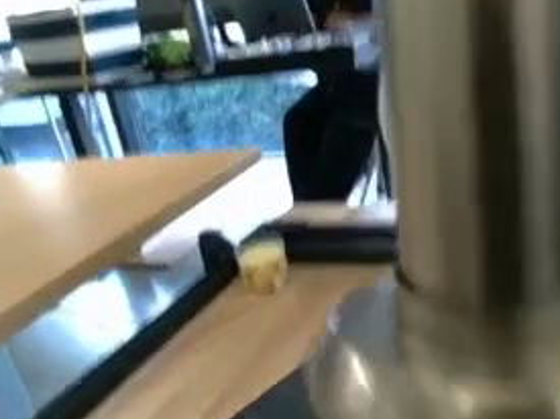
- the lamp stand at column 497, row 306 camera range: 2.4 inches
- deeper object, the point at column 98, row 397 vs the point at column 483, row 373: The point at column 98, row 397
- depth of the point at column 1, row 194: 38.8 inches
- relative depth the point at column 33, row 190 wrt the point at column 501, row 200: 36.3 inches
- depth at the point at column 161, row 64: 85.2 inches
- distance from camera to the point at column 398, row 379: 2.5 inches
